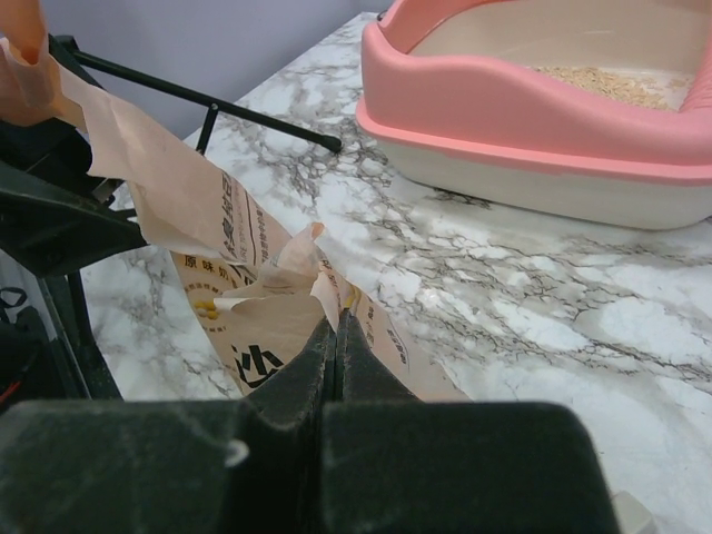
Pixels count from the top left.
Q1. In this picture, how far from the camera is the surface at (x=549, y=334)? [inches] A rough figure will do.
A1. I'd estimate 13 inches.

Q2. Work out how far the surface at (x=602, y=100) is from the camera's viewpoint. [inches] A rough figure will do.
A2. Estimated at 12 inches.

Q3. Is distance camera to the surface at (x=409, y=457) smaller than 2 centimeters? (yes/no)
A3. No.

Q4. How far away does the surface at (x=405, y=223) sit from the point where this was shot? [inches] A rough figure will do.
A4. The camera is 18 inches from the surface at (x=405, y=223).

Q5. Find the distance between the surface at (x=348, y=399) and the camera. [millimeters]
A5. The camera is 79 millimeters from the surface at (x=348, y=399).

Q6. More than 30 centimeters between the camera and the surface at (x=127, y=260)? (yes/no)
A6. Yes.

